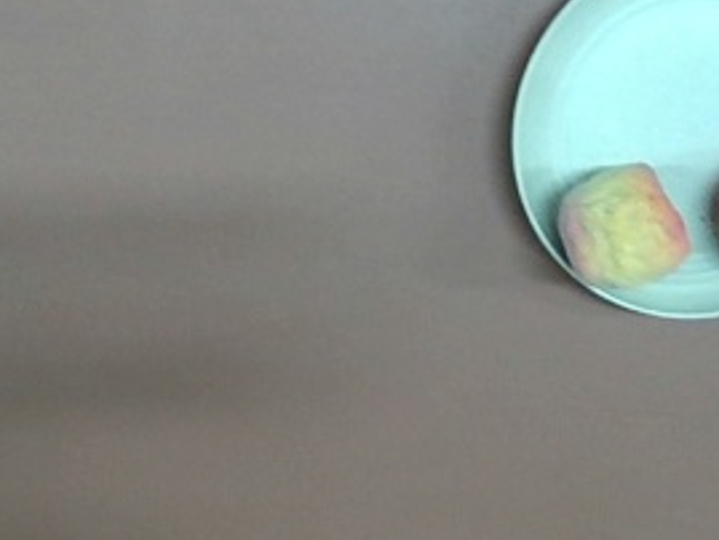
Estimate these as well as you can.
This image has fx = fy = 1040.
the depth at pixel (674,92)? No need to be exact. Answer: approximately 64 cm
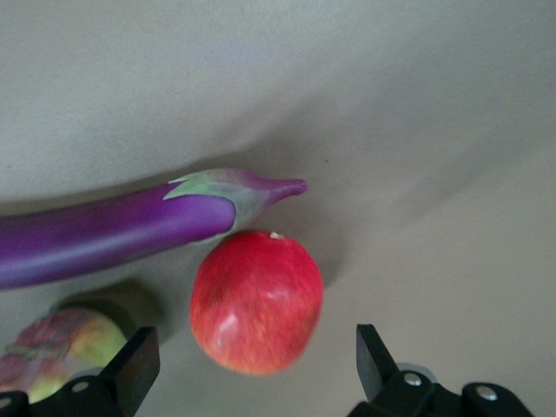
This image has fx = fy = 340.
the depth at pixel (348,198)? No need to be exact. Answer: approximately 21 cm
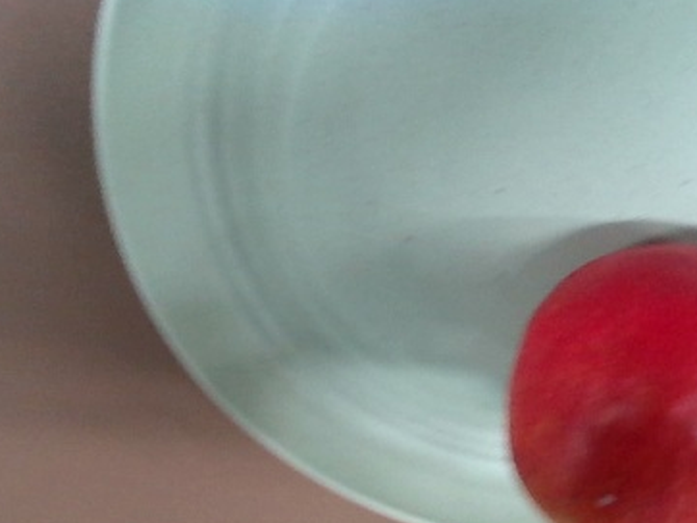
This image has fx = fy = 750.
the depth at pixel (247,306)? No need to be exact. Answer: approximately 22 cm
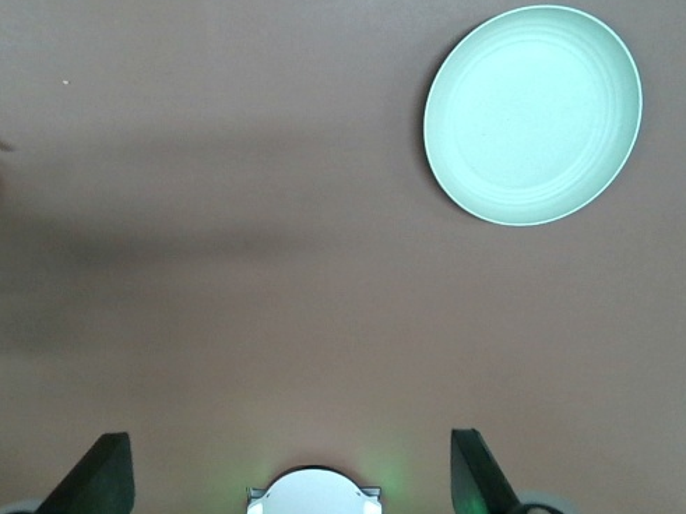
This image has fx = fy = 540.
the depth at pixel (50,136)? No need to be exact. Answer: approximately 58 cm
